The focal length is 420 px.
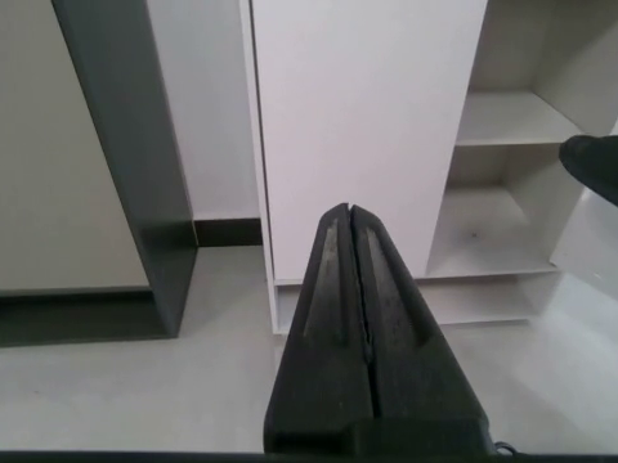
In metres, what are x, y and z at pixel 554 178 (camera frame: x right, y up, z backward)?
(0.313, 0.068, -0.535)

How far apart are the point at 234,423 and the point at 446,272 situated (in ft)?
1.05

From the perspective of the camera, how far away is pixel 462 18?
0.36m

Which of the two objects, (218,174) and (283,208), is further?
(218,174)

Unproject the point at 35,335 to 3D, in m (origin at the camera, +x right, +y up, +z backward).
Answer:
(-0.371, -0.141, -0.576)

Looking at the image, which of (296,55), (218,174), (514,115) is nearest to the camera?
(296,55)

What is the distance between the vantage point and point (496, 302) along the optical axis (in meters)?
0.62

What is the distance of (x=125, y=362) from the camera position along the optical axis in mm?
566

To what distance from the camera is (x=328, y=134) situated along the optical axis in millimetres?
412

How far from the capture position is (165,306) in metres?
0.55

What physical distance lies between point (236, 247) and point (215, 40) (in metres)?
0.34

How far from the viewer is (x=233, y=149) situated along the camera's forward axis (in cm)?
65.3

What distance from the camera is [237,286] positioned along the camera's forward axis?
0.68 m

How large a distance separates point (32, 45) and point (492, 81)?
54.4 cm

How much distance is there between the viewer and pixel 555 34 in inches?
20.92

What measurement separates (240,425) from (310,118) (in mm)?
363

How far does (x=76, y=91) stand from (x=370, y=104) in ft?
0.85

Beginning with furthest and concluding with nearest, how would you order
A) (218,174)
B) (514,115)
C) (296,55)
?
(218,174) → (514,115) → (296,55)

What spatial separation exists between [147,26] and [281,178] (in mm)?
279

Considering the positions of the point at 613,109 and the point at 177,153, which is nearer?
the point at 613,109

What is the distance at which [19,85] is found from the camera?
36.8 cm

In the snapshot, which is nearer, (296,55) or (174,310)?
(296,55)

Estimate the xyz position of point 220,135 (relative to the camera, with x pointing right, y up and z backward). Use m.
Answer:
(-0.131, 0.143, -0.639)
